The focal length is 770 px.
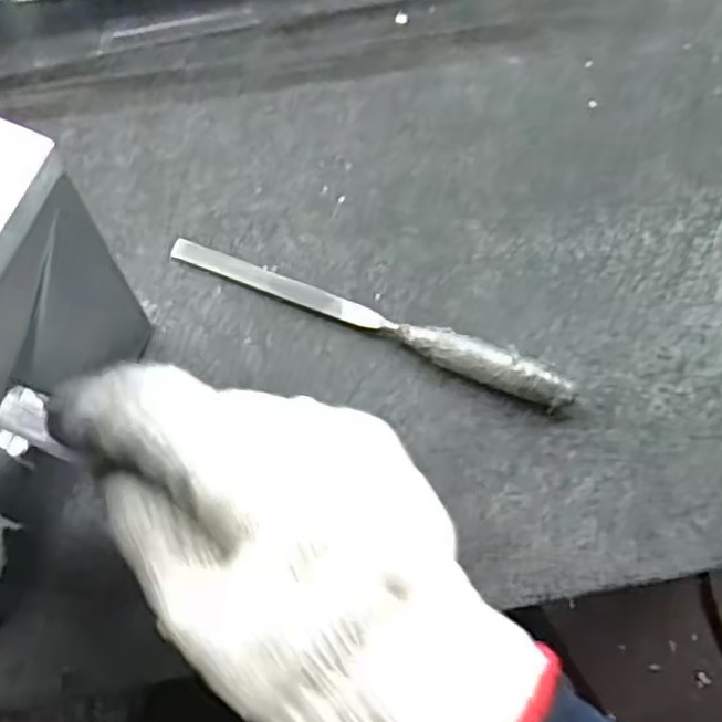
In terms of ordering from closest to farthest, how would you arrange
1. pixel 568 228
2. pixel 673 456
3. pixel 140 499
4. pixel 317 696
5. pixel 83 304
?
pixel 317 696
pixel 140 499
pixel 83 304
pixel 673 456
pixel 568 228

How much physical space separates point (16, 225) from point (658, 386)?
0.825 ft

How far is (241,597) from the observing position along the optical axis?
0.663 feet

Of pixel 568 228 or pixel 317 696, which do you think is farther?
pixel 568 228

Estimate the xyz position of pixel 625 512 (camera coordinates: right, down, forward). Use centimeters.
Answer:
(10.4, 6.0, 30.6)

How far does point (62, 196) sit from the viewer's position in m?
0.209

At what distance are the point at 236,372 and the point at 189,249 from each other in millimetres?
60

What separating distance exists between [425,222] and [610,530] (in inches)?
5.93

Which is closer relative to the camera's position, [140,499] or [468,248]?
[140,499]

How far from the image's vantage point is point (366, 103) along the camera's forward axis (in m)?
0.365

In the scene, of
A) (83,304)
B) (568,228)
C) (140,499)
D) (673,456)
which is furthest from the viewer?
(568,228)

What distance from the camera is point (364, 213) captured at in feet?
1.135

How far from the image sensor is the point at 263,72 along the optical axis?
36.9cm

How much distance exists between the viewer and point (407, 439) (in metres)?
0.313

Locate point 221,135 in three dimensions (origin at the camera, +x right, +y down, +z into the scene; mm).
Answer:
(-64, -104, 357)

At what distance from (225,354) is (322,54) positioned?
157mm

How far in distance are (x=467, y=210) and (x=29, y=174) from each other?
0.651 ft

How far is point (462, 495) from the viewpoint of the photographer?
30.6 centimetres

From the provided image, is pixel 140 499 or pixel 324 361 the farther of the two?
pixel 324 361

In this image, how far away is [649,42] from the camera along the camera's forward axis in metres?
0.381

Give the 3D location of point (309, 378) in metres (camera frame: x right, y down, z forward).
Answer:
(-0.022, 0.007, 0.320)

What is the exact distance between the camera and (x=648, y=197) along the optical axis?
0.354 m

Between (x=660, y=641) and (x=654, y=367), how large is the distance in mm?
861
